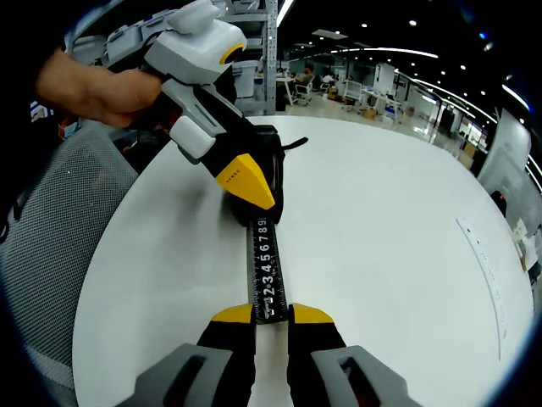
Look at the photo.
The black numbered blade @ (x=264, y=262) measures 24 mm across.
